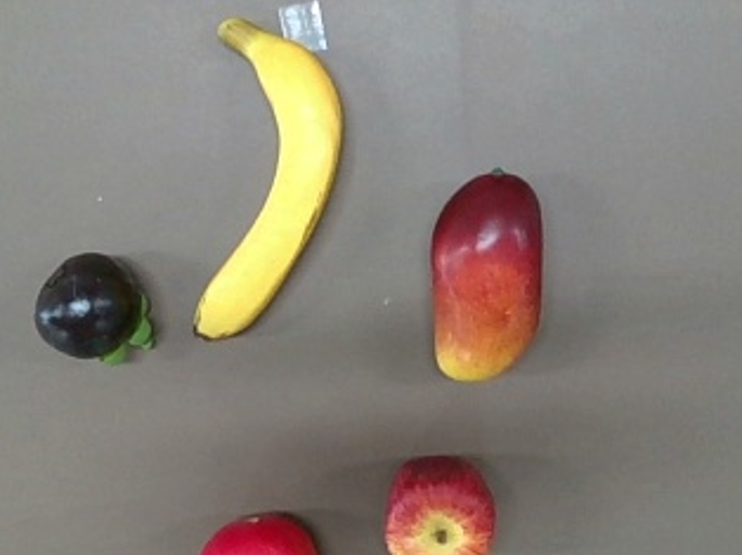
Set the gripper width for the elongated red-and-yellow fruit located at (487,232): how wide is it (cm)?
Approximately 6.0 centimeters.
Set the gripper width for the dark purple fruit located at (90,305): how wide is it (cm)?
Approximately 6.3 centimeters.
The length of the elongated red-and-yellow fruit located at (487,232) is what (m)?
Approximately 0.116 meters.
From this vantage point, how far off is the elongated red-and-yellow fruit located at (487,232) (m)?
Approximately 0.498 meters.
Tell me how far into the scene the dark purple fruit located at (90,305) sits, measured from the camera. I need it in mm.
Approximately 526 millimeters.
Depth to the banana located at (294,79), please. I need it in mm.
Approximately 520 millimeters.
